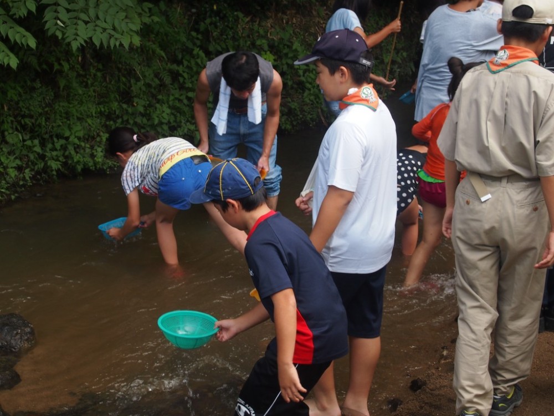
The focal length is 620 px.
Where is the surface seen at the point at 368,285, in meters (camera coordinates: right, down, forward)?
(0.43, 0.37, 2.94)

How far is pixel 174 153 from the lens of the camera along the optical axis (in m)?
4.43

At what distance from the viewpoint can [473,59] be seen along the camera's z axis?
193 inches

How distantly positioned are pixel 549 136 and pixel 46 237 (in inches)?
171

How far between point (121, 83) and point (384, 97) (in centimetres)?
506

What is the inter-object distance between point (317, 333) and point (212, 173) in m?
0.77

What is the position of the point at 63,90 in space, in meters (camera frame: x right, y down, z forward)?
(-2.31, -1.27, 6.71)

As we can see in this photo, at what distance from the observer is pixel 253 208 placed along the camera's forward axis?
8.32ft

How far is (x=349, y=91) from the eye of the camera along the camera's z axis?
9.24 feet

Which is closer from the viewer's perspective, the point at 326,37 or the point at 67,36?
the point at 326,37

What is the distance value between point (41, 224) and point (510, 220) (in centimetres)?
441

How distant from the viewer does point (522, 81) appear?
2559mm

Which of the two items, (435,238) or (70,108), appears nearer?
(435,238)

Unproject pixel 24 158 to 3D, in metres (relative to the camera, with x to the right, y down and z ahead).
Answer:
(-2.61, -0.51, 6.42)

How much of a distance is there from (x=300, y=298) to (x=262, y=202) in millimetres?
419

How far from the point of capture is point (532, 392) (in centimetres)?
313

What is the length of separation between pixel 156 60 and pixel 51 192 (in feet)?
6.86

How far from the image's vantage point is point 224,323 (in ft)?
9.12

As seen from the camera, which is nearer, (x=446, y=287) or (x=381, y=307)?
(x=381, y=307)

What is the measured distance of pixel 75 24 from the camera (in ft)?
17.5

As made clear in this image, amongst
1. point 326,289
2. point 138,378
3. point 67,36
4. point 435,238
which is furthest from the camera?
point 67,36

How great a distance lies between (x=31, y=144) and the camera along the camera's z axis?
6.38m

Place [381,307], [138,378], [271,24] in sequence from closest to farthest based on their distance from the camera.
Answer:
[381,307], [138,378], [271,24]
